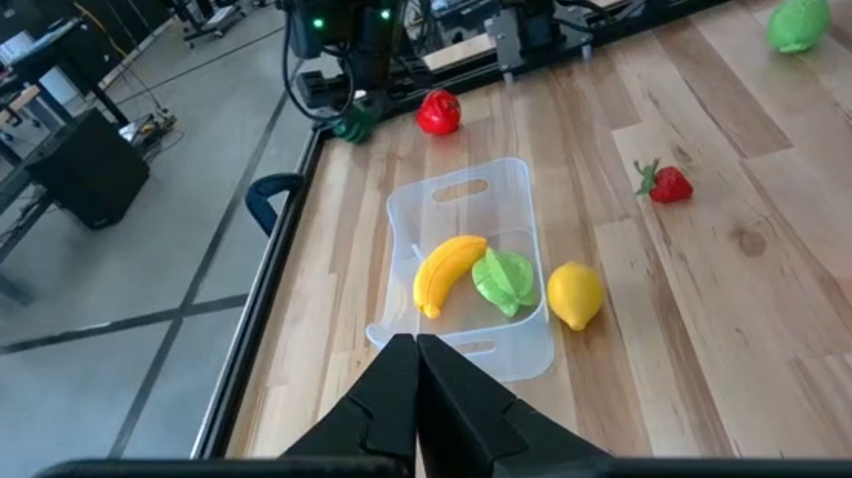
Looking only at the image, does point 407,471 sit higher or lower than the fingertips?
Lower
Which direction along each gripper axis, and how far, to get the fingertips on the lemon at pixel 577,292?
Right: 14.7 cm, down: 9.3 cm, forward: 26.9 cm
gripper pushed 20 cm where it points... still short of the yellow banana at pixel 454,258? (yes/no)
Yes
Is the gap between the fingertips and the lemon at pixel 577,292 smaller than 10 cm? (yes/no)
No
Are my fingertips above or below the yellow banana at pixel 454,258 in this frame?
Below
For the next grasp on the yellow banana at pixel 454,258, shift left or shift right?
Right
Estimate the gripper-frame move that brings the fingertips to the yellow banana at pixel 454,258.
Right: 6.0 cm, down: 9.1 cm, forward: 34.6 cm
